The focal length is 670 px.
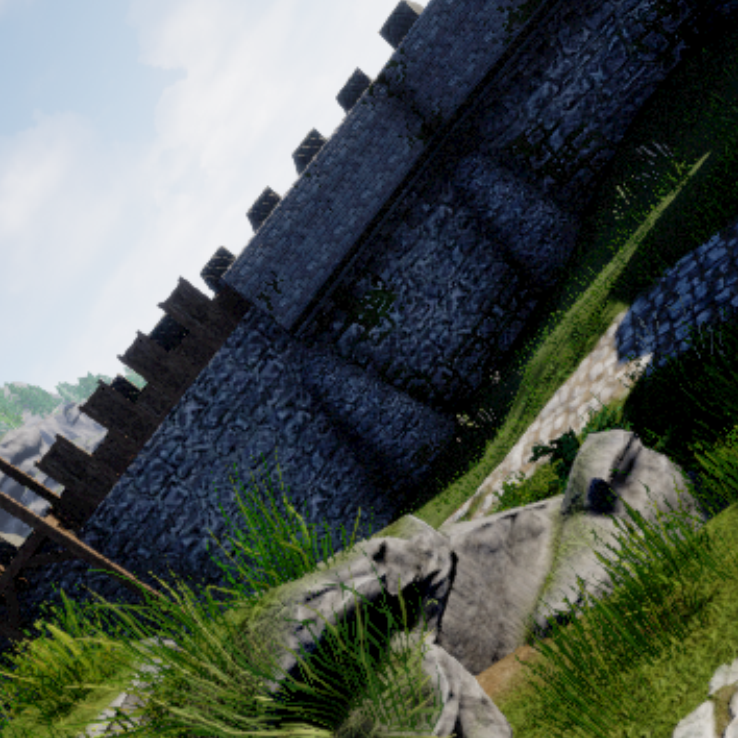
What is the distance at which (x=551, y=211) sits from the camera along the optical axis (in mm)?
22540

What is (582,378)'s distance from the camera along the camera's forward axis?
12164 mm

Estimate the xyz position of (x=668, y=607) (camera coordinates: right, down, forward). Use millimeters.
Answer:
(1365, 1104, 2986)

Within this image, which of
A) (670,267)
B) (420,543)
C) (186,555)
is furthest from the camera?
(186,555)

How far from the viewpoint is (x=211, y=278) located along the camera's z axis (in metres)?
24.8

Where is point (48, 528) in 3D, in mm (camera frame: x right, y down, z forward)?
(-9070, 4565, 18130)

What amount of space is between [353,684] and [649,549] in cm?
162

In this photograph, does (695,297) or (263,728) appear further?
(695,297)

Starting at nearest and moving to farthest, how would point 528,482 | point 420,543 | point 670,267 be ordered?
point 420,543, point 528,482, point 670,267

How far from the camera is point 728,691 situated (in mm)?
2255

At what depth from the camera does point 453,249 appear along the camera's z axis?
23309 millimetres

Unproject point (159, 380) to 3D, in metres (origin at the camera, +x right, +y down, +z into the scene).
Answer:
(-6.46, 0.45, 20.36)

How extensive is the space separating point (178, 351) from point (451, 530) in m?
17.0

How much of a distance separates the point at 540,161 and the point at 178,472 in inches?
607

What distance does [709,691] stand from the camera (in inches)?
92.8

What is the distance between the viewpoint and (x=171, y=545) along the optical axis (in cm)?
2018

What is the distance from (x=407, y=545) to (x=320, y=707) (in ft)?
3.55

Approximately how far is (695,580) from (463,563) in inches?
70.6

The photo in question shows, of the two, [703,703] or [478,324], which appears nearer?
[703,703]

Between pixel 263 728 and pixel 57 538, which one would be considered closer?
pixel 263 728

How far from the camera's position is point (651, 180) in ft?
58.4

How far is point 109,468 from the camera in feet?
64.9

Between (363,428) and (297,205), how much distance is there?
7230mm
